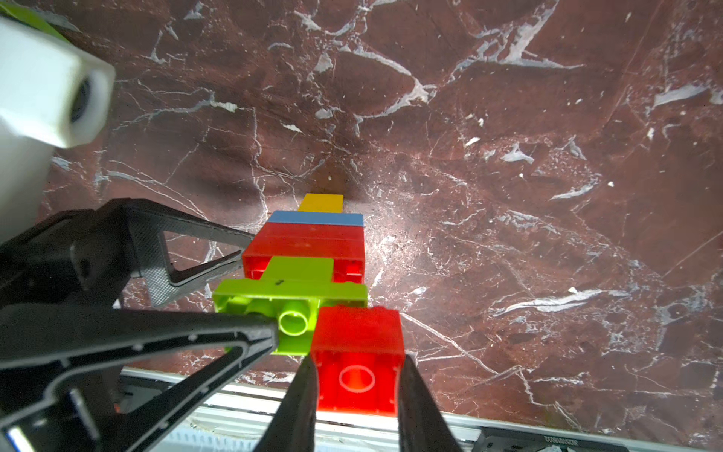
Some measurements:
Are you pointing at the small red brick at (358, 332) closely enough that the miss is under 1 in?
Yes.
